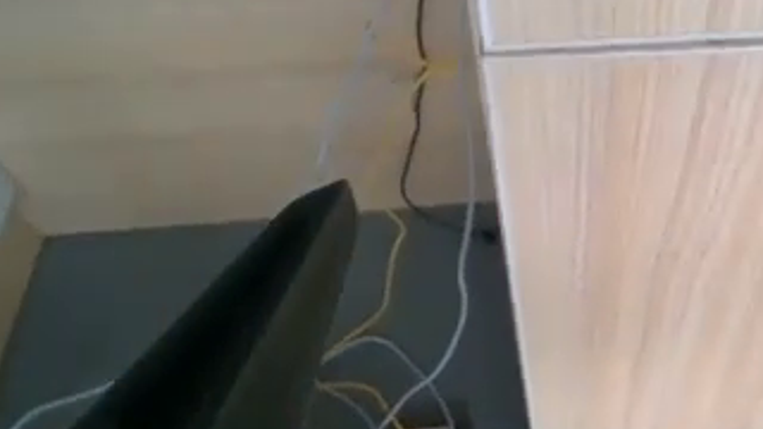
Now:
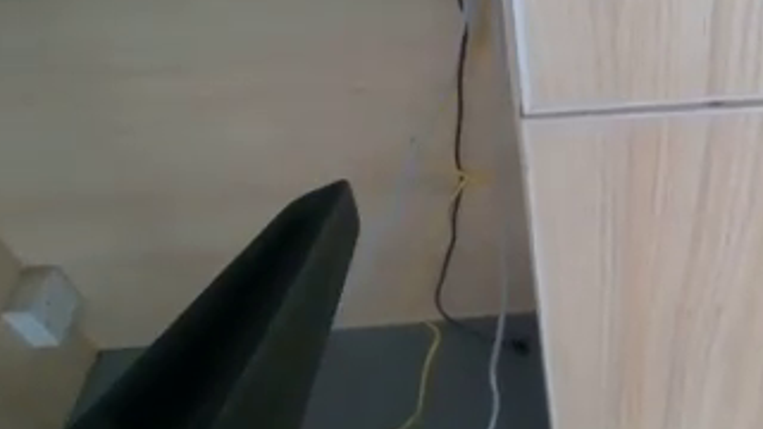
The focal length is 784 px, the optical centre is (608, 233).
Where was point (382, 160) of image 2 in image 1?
[335, 44]
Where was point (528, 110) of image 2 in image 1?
[489, 47]
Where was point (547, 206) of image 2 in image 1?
[513, 147]
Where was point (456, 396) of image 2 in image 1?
[424, 289]
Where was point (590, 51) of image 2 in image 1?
out of view
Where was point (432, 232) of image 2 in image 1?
[395, 119]
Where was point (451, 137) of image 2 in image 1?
[413, 18]
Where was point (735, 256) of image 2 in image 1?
[725, 198]
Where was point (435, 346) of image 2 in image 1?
[400, 239]
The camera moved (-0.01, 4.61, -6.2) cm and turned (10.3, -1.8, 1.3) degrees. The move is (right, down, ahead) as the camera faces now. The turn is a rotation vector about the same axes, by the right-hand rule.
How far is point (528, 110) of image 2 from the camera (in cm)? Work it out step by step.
Match in image 1: (489, 47)
Lens distortion: small
Corrected for the turn = (489, 47) rotated by (-10.3, 1.8, -1.3) degrees = (514, 194)
Disparity in y = 194 - 110 = 84 px
Pixels from centre = 194 - 233 = -39 px
Depth = (focal length * move down - pixels from centre * move ahead) / disparity = (784 * 4.61 - (-39) * (-6.2)) / 84 = (3614.24 - 241.8) / 84 = 3372.44 / 84 = 40.1 cm
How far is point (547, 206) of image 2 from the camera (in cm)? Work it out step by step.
Match in image 1: (513, 147)
Lens distortion: small
Corrected for the turn = (513, 147) rotated by (-10.3, 1.8, -1.3) degrees = (538, 290)
Disparity in y = 290 - 206 = 84 px
Pixels from centre = 290 - 233 = 57 px
Depth = (focal length * move down - pixels from centre * move ahead) / disparity = (784 * 4.61 - 57 * (-6.2)) / 84 = (3614.24 - (-353.4)) / 84 = 3967.64 / 84 = 47.2 cm
